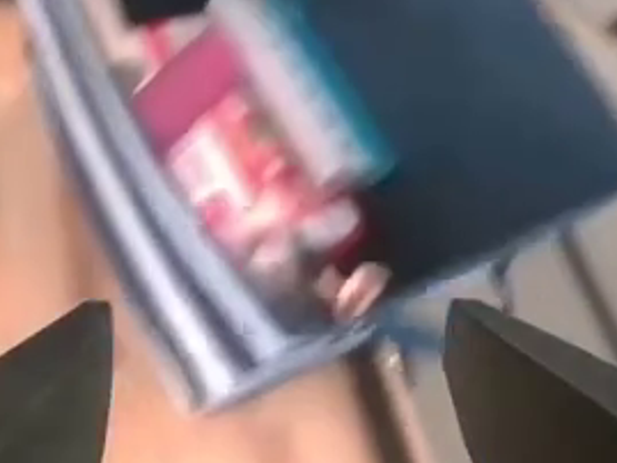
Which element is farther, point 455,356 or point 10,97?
point 10,97

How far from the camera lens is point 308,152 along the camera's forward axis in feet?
1.937

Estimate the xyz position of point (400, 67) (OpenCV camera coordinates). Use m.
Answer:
(0.068, -0.125, 0.580)

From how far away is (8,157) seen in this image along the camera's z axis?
0.591 metres

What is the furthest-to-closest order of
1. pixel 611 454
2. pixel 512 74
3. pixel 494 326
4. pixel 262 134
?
pixel 262 134 > pixel 512 74 > pixel 494 326 > pixel 611 454

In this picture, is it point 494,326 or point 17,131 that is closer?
point 494,326

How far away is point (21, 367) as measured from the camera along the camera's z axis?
0.079 metres

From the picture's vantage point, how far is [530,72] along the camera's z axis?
0.508 metres

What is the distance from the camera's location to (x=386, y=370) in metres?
0.646

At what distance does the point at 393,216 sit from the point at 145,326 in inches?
8.56

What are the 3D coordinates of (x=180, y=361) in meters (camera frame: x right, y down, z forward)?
(-0.088, 0.087, 0.502)

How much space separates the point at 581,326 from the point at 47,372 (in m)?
2.139

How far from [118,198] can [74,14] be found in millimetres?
124

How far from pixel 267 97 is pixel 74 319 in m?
0.511

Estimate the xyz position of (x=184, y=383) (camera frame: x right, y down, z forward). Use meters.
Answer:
(-0.088, 0.107, 0.520)

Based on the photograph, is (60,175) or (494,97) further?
(60,175)

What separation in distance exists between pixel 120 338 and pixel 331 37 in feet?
0.975

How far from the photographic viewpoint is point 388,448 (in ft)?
2.049

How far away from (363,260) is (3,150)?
0.317 m

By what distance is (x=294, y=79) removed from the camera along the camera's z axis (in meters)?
0.600

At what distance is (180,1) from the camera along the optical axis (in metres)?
0.625

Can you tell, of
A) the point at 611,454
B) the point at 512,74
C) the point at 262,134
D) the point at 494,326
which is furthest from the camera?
the point at 262,134

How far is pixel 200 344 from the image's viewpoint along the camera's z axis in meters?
0.430
